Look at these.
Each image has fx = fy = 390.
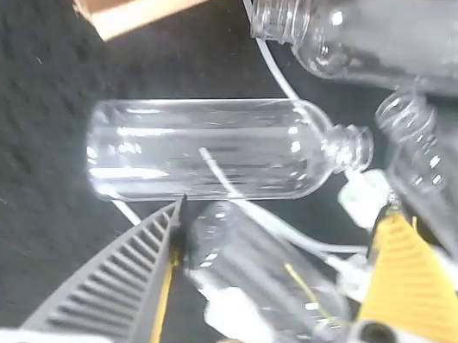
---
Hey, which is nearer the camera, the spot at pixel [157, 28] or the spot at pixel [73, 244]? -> The spot at pixel [157, 28]
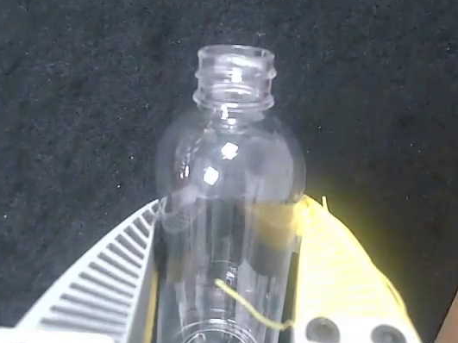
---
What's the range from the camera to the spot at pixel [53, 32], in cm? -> ~17.8 centimetres
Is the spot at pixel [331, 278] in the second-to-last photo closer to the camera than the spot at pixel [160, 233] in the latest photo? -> Nope
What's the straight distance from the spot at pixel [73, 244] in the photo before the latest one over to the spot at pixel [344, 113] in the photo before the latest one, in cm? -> ~15.4 centimetres
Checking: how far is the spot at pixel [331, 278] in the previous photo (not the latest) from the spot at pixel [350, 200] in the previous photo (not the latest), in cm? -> ~4.9 centimetres
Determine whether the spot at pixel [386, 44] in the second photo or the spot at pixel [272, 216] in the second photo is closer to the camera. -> The spot at pixel [272, 216] in the second photo
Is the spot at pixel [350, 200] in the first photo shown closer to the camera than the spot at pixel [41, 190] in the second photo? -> Nope
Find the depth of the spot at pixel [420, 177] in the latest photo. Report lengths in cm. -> ~18.5 centimetres
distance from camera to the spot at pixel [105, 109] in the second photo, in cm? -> ~17.6 centimetres
